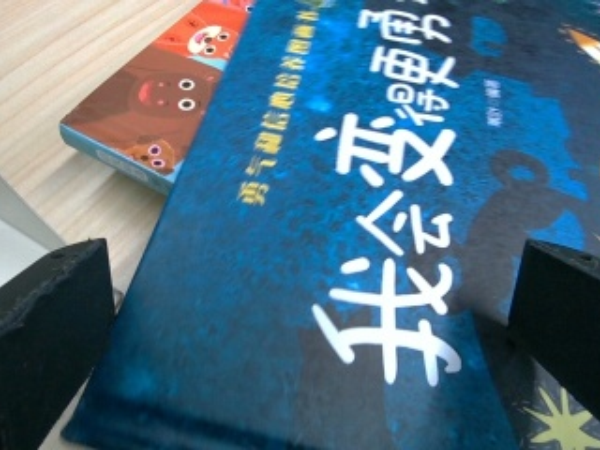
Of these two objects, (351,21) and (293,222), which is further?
(351,21)

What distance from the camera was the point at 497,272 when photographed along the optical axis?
10.0cm

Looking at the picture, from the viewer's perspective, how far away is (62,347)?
6.5 cm

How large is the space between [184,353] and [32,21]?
198mm

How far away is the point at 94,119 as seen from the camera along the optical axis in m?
0.131

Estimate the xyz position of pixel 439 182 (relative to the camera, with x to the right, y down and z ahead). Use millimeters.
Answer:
(38, -12, 114)

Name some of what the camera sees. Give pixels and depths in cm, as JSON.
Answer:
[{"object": "blue cover", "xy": [366, 233], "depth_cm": 10.2}]

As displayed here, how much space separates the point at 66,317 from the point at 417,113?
0.116 meters

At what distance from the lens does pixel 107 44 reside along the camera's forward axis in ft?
0.622

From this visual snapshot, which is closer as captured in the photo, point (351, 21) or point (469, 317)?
point (469, 317)

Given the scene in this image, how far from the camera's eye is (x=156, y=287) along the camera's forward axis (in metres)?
0.090

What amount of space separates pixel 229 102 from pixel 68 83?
9.5 cm

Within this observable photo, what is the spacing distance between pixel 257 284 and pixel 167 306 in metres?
0.020

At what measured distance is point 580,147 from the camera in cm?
13.4

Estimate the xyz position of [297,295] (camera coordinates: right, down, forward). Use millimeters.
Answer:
(-1, 16, 92)

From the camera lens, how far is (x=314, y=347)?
8.6 cm

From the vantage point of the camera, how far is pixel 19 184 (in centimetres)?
14.6

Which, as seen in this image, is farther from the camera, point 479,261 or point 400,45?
point 400,45
